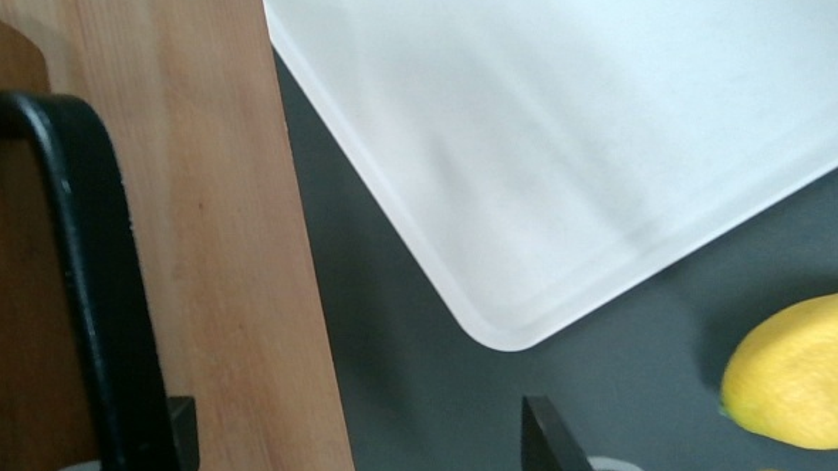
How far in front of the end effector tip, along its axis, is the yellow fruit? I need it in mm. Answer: ~80 mm
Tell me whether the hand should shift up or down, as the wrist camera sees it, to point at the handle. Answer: Up
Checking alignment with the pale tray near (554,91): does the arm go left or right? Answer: Right
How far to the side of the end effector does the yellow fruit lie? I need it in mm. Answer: Right 183 mm
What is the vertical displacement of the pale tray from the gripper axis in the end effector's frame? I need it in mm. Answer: Up 104 mm
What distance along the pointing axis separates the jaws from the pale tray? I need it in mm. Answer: ~166 mm
